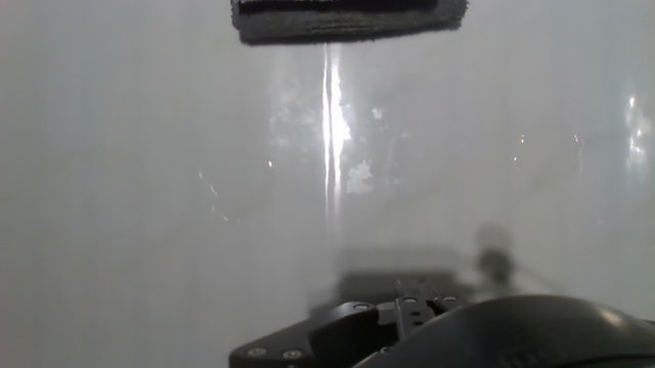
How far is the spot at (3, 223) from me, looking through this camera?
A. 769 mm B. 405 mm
B. 405 mm
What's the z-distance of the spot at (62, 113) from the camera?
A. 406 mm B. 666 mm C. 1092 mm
A. 406 mm
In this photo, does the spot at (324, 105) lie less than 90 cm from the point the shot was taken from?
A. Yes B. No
A. Yes
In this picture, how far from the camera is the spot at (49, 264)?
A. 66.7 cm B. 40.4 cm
B. 40.4 cm
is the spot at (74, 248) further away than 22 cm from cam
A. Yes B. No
A. Yes
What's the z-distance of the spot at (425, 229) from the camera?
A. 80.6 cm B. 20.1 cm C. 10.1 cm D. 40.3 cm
D. 40.3 cm
